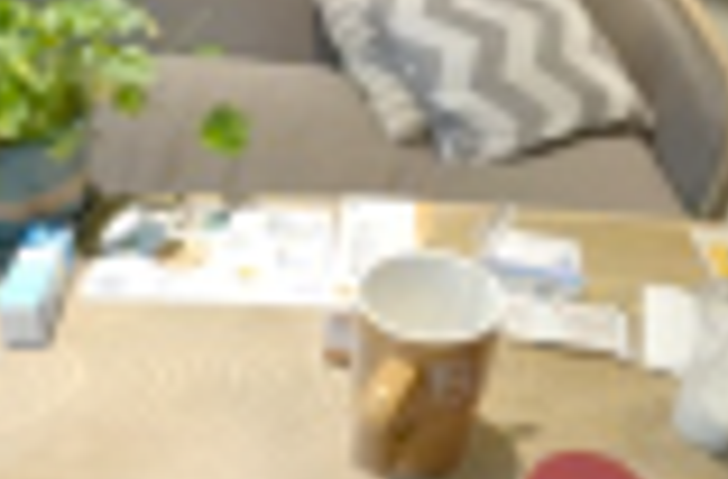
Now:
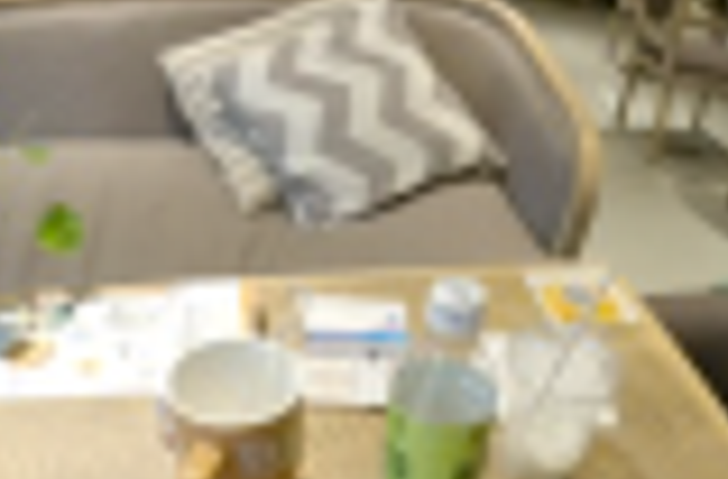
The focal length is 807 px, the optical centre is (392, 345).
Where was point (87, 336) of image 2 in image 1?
[244, 243]
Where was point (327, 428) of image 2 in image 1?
[505, 360]
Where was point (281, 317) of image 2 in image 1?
[447, 245]
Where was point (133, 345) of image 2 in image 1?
[293, 256]
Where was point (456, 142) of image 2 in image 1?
[609, 96]
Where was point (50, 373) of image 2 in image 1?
[203, 277]
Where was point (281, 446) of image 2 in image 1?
[473, 370]
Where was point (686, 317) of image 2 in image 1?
out of view
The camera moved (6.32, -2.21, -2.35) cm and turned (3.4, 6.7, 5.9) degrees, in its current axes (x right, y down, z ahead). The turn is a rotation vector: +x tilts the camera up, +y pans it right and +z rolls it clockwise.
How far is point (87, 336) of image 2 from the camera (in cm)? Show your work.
Match in image 1: (244, 243)
Lens distortion: too large to triangulate
Depth ≈ 72.2 cm
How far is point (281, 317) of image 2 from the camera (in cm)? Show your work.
Match in image 1: (447, 245)
Lens distortion: small
Corrected for the turn = (447, 245) rotated by (-3.4, -6.7, -5.9) degrees = (345, 293)
Shift in x = 345 - 281 = 64 px
Pixels from centre = 345 - 392 = -47 px
Depth = (focal length × move right - pixels from centre × move ahead) / shift = (807 × 6.32 - (-47) × (-2.35)) / 64 = (5100.24 - 110.45) / 64 = 4989.79 / 64 = 78.0 cm
